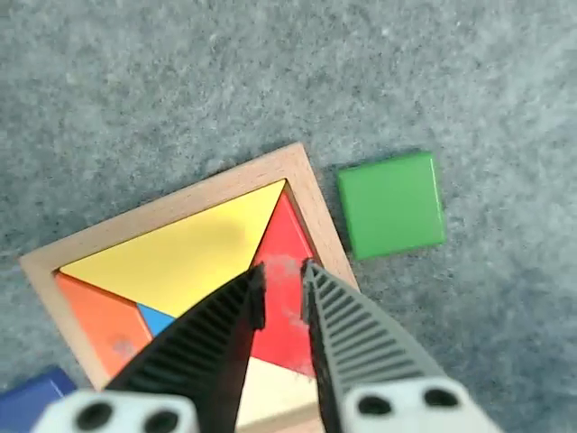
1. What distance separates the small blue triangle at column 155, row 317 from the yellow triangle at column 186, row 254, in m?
0.031 m
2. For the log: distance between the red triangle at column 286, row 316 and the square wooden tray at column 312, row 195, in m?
0.049 m
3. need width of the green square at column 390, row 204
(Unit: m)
0.036 m
